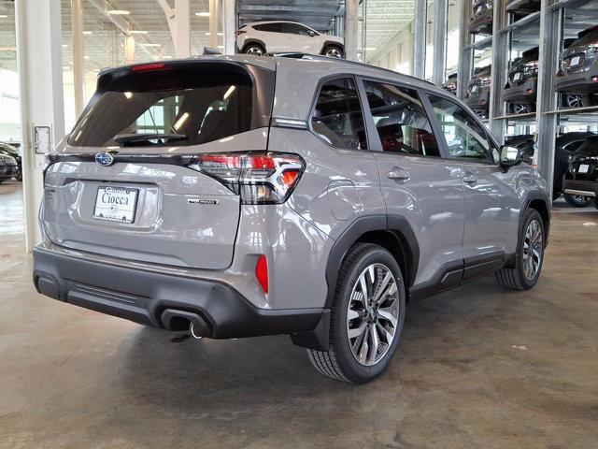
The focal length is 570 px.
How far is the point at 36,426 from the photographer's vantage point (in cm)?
247

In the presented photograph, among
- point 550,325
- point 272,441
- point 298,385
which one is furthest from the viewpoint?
point 550,325

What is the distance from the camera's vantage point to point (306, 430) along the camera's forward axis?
7.99 ft

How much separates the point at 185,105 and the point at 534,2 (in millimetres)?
11826

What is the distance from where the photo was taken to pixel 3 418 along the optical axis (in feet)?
8.33

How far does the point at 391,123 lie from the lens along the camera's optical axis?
318 centimetres

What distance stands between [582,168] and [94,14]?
25454 mm

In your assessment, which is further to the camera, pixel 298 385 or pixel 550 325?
pixel 550 325

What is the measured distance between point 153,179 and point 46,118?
454cm

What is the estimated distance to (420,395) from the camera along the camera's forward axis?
110 inches

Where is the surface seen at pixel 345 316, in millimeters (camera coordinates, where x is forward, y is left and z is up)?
(2684, -217, -431)

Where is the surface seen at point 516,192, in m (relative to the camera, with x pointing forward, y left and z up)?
(4.32, -1.64, 0.24)

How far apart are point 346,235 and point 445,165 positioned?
117 centimetres

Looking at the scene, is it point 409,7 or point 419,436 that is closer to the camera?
point 419,436

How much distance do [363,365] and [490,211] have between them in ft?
5.42

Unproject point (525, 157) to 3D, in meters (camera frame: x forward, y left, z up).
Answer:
(4.44, -1.76, 0.52)

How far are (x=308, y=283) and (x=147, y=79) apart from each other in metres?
1.31

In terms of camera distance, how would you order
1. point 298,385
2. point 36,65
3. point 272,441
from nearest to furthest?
point 272,441 → point 298,385 → point 36,65

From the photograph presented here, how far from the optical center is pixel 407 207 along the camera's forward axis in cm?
305

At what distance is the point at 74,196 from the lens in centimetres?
274

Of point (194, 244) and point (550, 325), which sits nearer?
point (194, 244)

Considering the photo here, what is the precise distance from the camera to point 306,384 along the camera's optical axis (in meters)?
2.92

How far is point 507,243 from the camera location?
428cm
